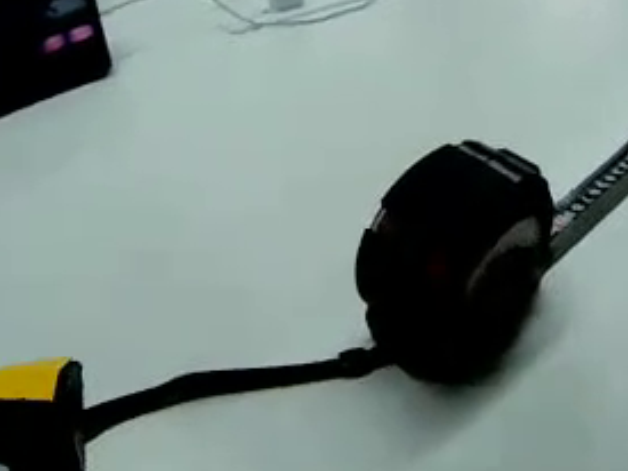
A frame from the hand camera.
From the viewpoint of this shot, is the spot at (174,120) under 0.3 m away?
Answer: No.
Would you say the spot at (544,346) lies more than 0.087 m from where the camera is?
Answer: Yes.
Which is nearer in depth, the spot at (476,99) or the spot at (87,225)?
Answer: The spot at (87,225).
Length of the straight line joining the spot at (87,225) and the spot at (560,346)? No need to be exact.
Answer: About 0.28 m.
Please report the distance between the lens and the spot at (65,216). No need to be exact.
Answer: About 0.31 m.
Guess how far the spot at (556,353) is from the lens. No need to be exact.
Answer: About 0.20 m.
